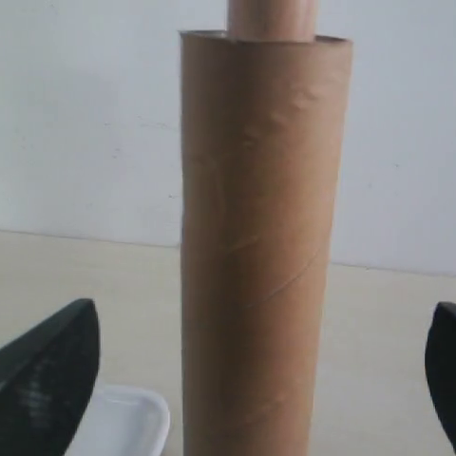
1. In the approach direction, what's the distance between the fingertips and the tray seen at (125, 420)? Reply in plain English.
156 mm from the fingertips.
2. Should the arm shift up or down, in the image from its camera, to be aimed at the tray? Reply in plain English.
In the picture, down.
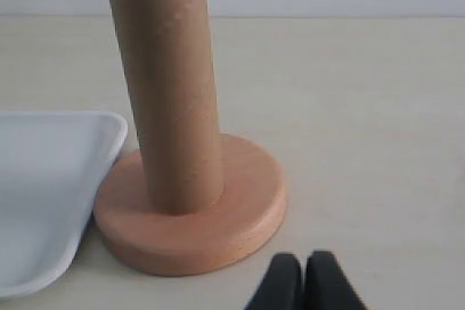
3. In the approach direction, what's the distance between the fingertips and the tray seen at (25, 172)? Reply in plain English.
289 mm from the fingertips.
